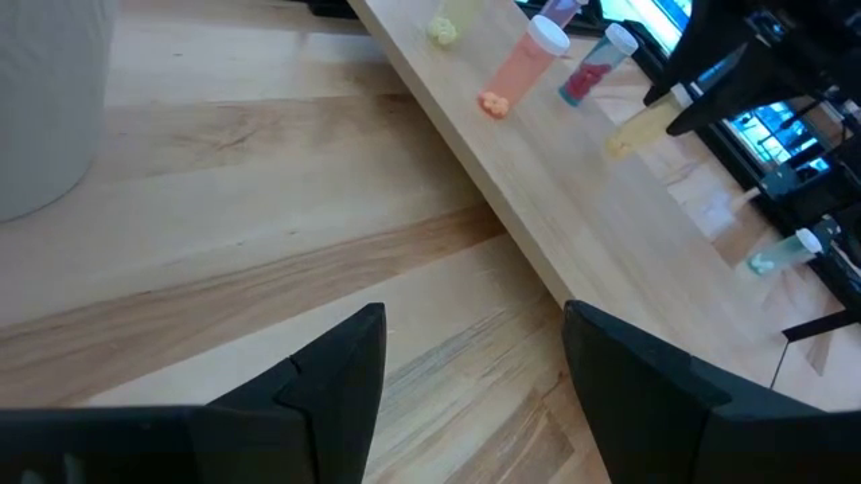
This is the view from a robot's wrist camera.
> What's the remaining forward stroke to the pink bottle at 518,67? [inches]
Around 7.7 in to go.
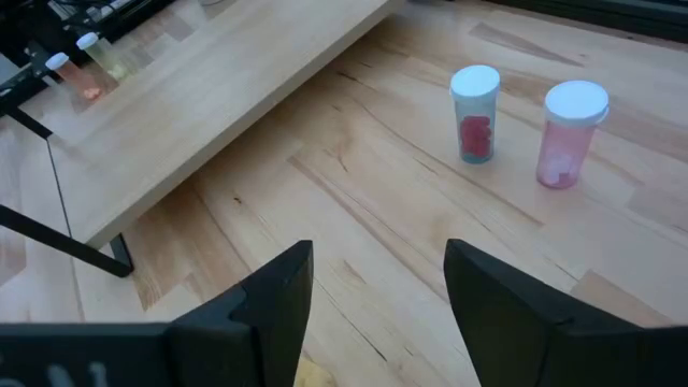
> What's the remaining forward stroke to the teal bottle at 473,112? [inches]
Around 4.4 in to go.
